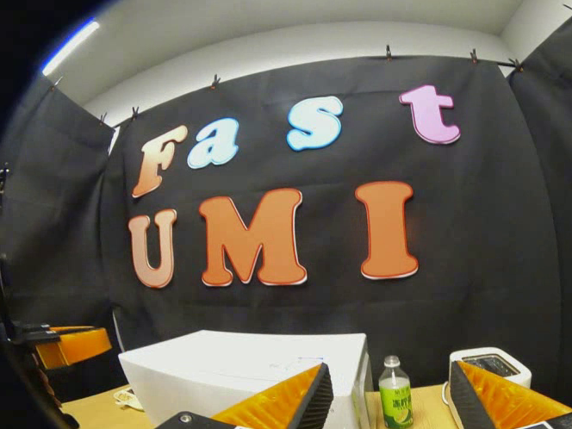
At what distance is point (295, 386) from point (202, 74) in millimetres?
1999

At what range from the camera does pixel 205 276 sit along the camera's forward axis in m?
0.836

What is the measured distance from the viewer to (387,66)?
88.7 cm

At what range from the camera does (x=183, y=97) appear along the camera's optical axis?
1.159 meters

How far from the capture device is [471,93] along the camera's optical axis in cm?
75.4

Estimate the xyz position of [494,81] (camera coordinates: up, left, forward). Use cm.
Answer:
(66.2, -74.2, 74.2)

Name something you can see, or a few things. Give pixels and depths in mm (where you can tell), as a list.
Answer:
- green-labelled bottle (394,397): 377 mm
- white toaster (488,361): 335 mm
- microwave (239,371)

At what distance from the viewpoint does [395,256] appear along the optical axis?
695 millimetres

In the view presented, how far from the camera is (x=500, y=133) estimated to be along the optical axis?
0.677 m

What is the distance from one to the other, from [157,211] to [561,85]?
4.939 ft

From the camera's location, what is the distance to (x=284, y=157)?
0.868 metres

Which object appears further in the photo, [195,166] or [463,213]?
[195,166]

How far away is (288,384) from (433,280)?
67.4 centimetres

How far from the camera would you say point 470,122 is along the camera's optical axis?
2.364 ft

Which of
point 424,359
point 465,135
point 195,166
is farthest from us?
point 195,166

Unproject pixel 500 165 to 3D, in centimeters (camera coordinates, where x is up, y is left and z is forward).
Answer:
(20.1, -64.2, 64.9)

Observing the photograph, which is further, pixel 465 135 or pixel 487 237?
pixel 465 135

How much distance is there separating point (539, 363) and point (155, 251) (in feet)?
4.420
